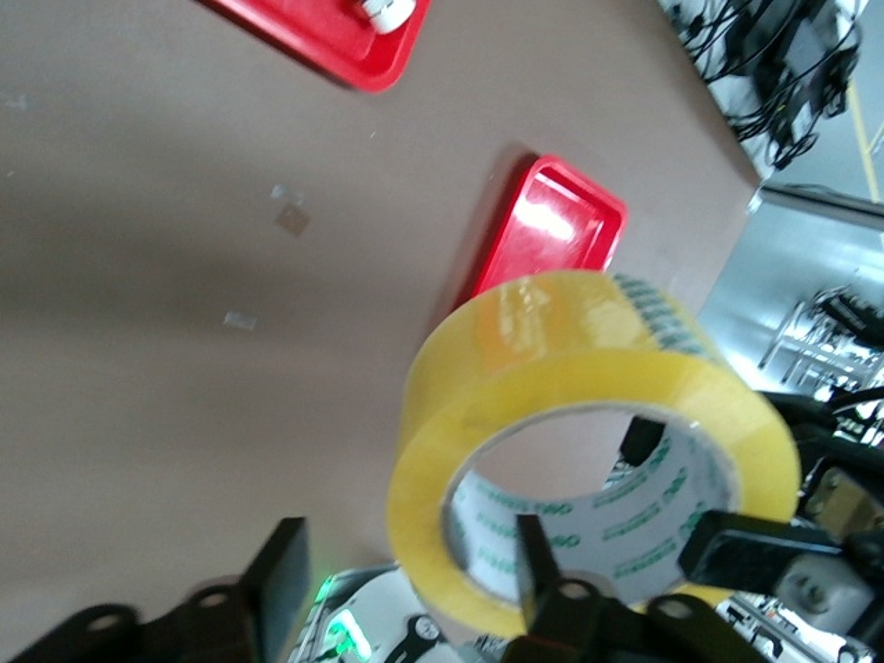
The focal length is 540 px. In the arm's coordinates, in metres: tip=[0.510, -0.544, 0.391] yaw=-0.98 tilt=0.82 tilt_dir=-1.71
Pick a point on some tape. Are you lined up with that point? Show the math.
Tape: pixel (550, 348)
Where the gripper would land if it went straight down: (115, 203)
Gap right in the image ~ 0.060 m
Gap up in the image ~ 0.043 m (measured in the arm's xy plane; from this camera angle, the point appears below the landing spot)
Image right, in the arm's axes = (cos(yaw), sin(yaw)) = (cos(-0.98), sin(-0.98)) = (0.557, -0.830)
Image up, in the arm's axes = (-sin(yaw), cos(yaw)) = (0.830, 0.557)
Move = gap right * image right + gap up * image up = 0.060 * (0.557, -0.830) + 0.043 * (0.830, 0.557) = (0.069, -0.026) m
New position = tip + move = (0.510, -0.544) + (0.069, -0.026) = (0.579, -0.570) m
Length of the move = sqrt(0.069**2 + (-0.026)**2) = 0.074 m
Lined up (within 0.02 m)? 0.074 >= 0.02, so no
